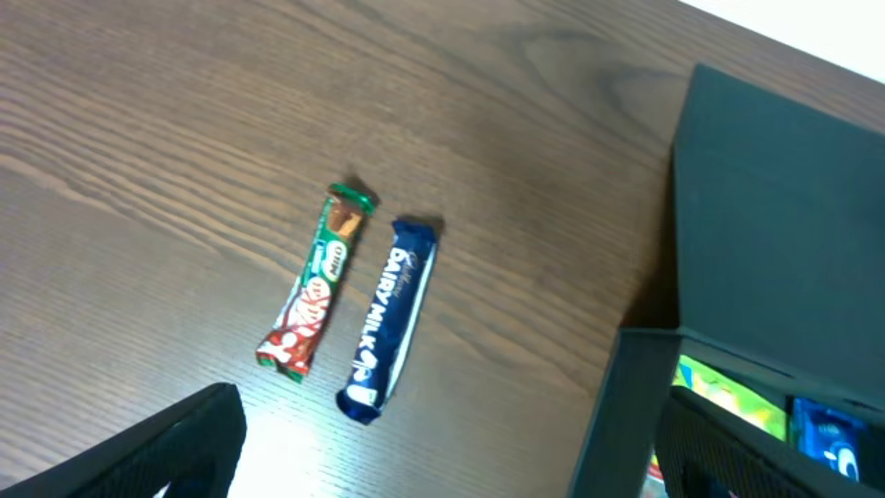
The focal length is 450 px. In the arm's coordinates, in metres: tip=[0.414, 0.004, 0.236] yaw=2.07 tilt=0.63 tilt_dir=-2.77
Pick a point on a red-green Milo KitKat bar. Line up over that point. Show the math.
Red-green Milo KitKat bar: pixel (286, 347)
Where the gripper would land: (412, 348)
Error right in the picture ≈ -0.085 m
Error up in the picture ≈ 0.000 m
Picture right, in the arm's axes = (cos(yaw), sin(yaw)) = (cos(2.07), sin(2.07)) = (-0.479, 0.878)
Picture up, in the arm's axes = (-sin(yaw), cos(yaw)) = (-0.878, -0.479)
Move = error right × picture right + error up × picture up = -0.085 × (-0.479, 0.878) + 0.000 × (-0.878, -0.479) = (0.041, -0.075) m
New position = tip + move = (0.414, 0.004) + (0.041, -0.075) = (0.455, -0.071) m
Length of the move = √(0.041² + (-0.075)²) = 0.085 m
Lined up already (within 0.02 m)? 0.085 ≥ 0.02, so no
